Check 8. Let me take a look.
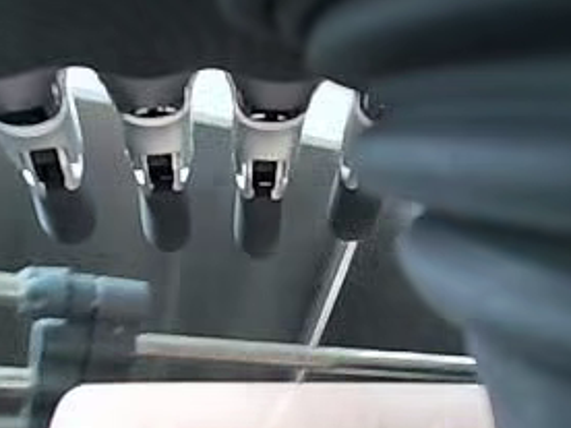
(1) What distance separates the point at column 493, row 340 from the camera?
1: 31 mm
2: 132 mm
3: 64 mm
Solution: 3: 64 mm
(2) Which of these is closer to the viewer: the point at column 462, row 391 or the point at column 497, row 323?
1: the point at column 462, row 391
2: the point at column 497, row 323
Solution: 2: the point at column 497, row 323
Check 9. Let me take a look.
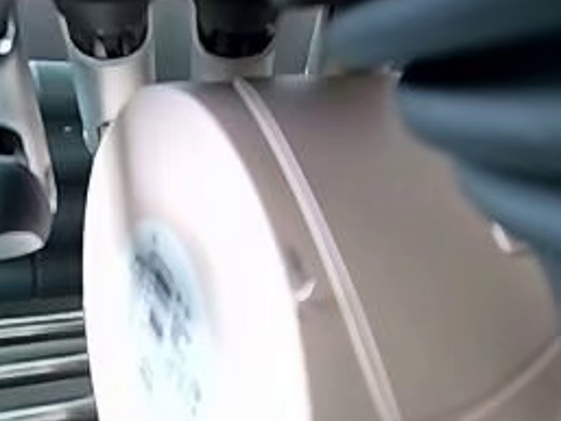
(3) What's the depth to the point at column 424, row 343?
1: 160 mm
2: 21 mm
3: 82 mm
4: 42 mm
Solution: 3: 82 mm
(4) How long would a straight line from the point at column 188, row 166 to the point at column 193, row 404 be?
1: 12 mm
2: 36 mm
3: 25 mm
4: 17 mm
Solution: 2: 36 mm
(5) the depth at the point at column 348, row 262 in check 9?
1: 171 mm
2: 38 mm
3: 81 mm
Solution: 3: 81 mm
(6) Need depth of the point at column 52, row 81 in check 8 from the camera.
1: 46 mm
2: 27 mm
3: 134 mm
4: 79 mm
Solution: 3: 134 mm
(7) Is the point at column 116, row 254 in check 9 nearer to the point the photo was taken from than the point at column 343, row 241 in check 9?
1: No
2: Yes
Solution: 1: No
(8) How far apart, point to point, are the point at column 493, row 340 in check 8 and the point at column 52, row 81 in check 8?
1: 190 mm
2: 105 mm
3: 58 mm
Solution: 2: 105 mm
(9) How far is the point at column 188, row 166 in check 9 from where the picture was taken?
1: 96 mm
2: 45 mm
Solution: 1: 96 mm
